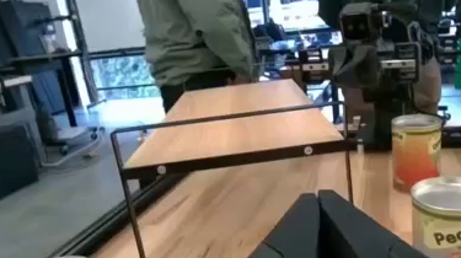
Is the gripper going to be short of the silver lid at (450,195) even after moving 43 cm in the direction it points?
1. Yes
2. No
2
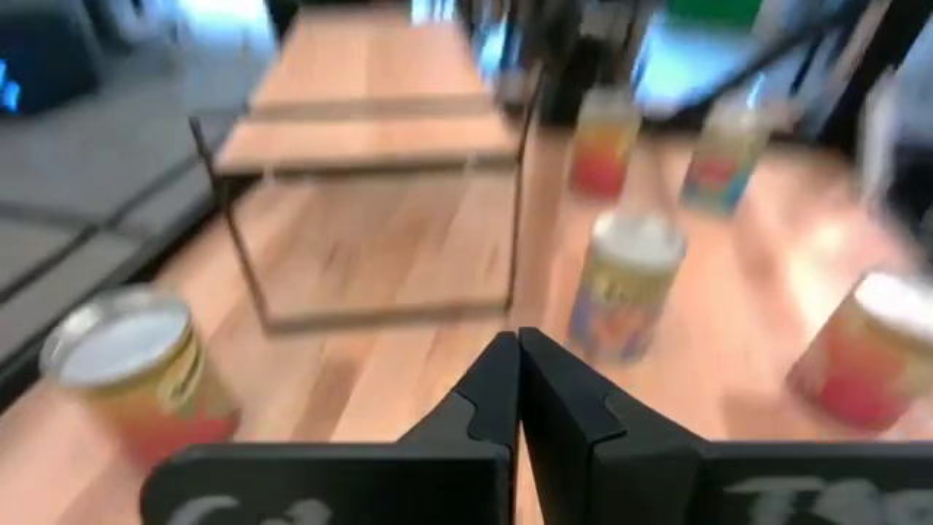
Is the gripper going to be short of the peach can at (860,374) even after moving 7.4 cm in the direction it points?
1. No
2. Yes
2
